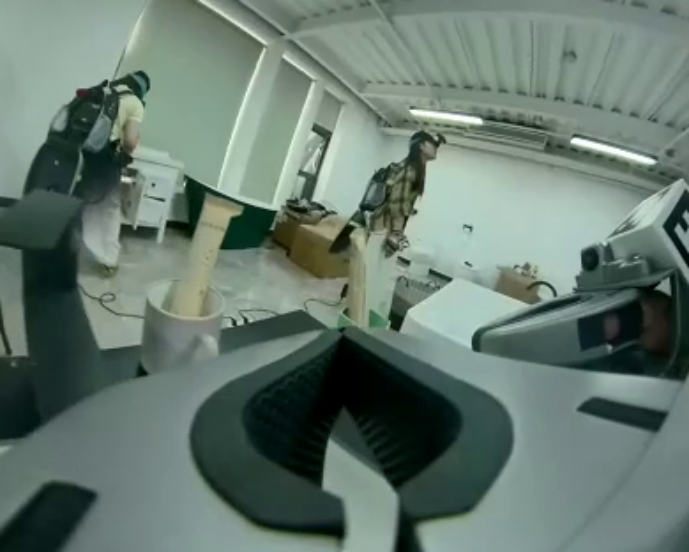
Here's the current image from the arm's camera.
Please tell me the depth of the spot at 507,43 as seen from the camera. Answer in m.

1.718 metres

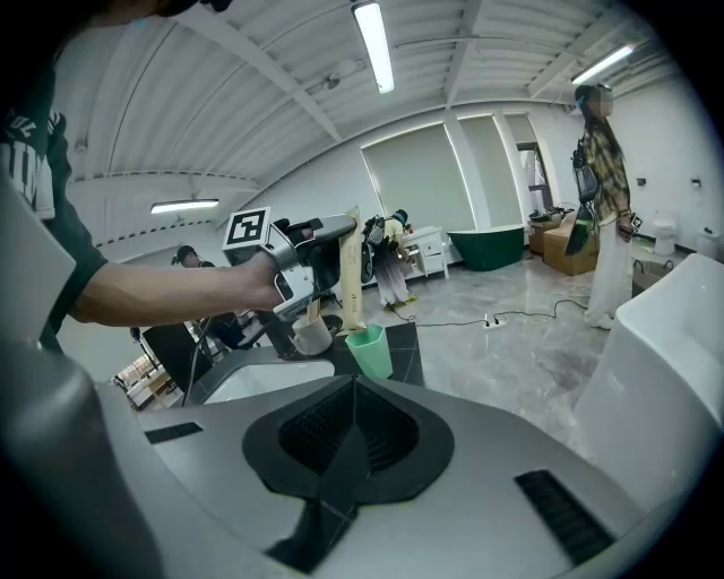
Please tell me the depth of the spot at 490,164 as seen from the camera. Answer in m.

2.159 metres

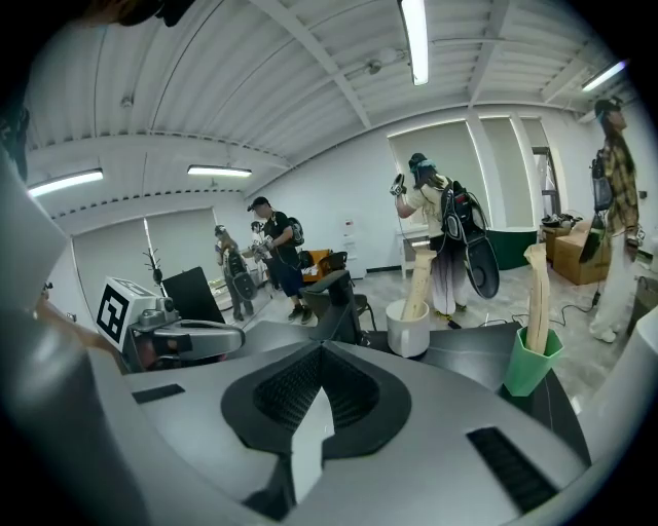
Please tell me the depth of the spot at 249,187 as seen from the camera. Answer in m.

3.837 metres

